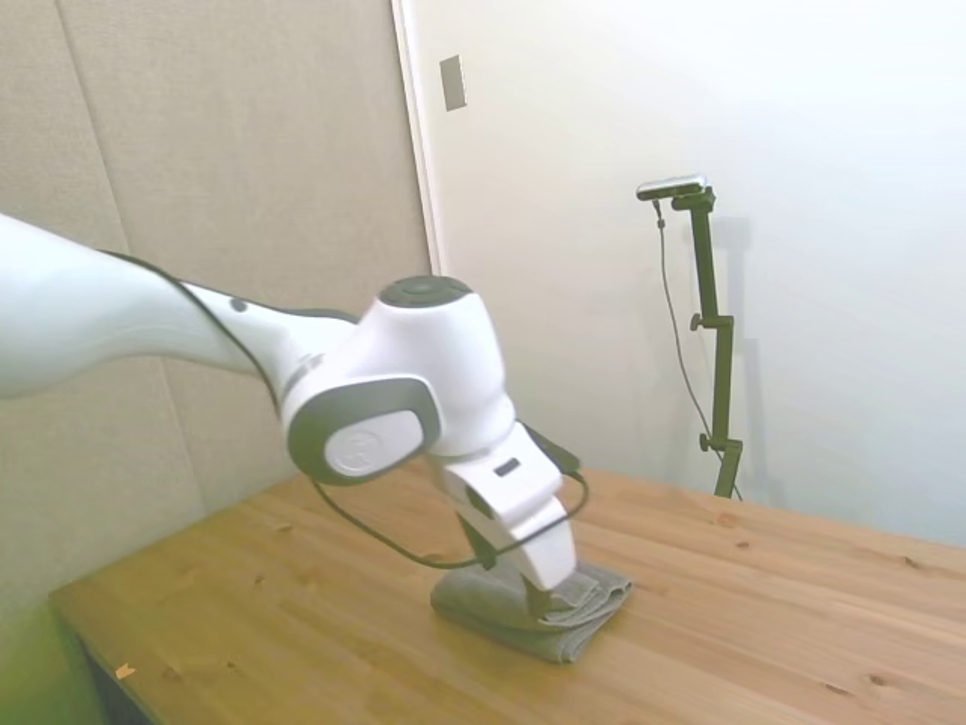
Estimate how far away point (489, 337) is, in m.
0.449
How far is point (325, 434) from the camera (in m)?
0.407
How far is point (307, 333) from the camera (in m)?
0.496
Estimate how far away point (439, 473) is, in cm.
49.3
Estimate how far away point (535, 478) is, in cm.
46.3
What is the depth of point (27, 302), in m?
0.319
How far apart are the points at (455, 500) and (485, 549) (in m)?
0.080
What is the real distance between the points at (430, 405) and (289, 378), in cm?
11.8
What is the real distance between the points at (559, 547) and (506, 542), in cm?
5.7
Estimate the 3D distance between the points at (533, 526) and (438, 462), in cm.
9.1
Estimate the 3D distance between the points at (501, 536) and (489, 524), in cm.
1.8
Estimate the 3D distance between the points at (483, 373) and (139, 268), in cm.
25.5
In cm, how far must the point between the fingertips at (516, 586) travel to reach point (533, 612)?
4.9
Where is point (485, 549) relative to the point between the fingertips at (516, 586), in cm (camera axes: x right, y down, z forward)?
-3.3, -3.4, 1.5
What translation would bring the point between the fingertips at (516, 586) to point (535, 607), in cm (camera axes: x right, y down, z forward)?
1.4, -0.2, -5.8
